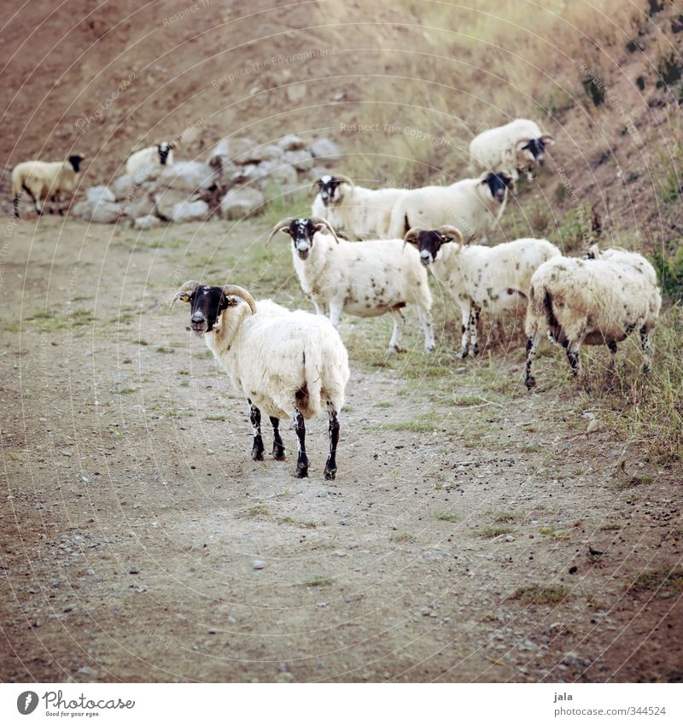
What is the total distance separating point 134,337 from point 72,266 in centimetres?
599

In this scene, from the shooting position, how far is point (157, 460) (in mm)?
8820

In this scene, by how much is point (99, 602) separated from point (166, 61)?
26.7m

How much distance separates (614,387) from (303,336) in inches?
153

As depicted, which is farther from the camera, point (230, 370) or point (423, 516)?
point (230, 370)

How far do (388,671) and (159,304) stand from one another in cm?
1113

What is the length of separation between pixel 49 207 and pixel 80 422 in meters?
17.2

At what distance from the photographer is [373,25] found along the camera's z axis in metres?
27.8

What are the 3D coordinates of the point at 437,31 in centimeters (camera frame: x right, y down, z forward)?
(286, -987, 2575)

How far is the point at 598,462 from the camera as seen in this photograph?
840 cm

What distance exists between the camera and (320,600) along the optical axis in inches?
239

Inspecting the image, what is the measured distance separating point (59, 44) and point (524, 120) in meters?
21.2

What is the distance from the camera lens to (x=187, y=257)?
18.5 m

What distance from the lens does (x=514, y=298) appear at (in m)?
11.5

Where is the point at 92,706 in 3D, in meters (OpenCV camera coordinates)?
(-1.47, 2.03, 5.10)

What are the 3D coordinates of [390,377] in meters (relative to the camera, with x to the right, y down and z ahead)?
(0.66, 0.21, 11.67)

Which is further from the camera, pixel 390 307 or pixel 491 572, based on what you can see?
pixel 390 307

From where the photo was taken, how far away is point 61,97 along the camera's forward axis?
3080 centimetres

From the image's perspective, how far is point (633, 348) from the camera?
10398mm

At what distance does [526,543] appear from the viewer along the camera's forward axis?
6.94 metres

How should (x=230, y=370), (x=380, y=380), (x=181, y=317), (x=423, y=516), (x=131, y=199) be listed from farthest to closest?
1. (x=131, y=199)
2. (x=181, y=317)
3. (x=380, y=380)
4. (x=230, y=370)
5. (x=423, y=516)

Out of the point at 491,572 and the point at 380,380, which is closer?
the point at 491,572

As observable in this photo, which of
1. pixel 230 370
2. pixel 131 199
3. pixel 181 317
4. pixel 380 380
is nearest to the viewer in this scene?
pixel 230 370
